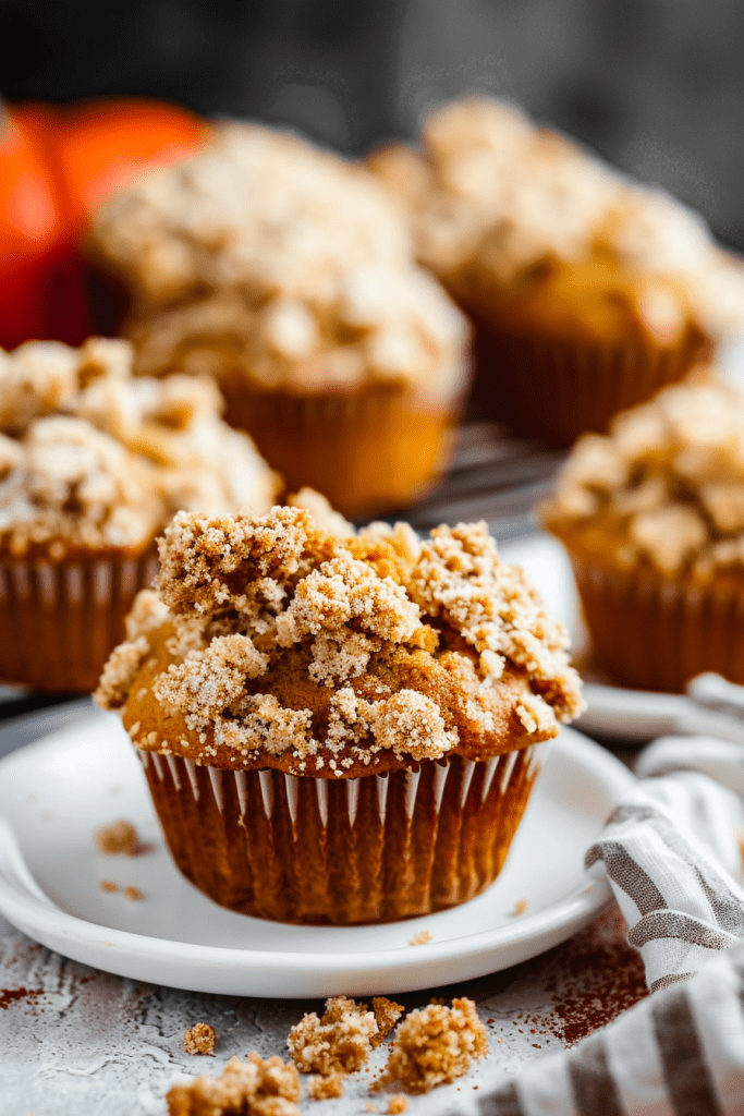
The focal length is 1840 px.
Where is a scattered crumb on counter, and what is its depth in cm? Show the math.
Location: (435, 1046)
Edges: (375, 1087), (476, 1016)
Size in the image = √((476 − 375)² + (1087 − 1016)²) = 123 px
Physical size ≈ 1.8 cm
Distance from the camera = focal length × physical size / size in the image = 1840 × 1.8 / 123 = 26.9 cm
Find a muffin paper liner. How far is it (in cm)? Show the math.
Location: (342, 834)
Edges: (166, 837), (513, 831)
Size in the image = √((513 − 166)² + (837 − 831)²) = 347 px
Physical size ≈ 5.7 cm
Distance from the camera = focal length × physical size / size in the image = 1840 × 5.7 / 347 = 30.2 cm
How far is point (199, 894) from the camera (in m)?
0.31
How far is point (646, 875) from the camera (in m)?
0.29
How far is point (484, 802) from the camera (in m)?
0.30
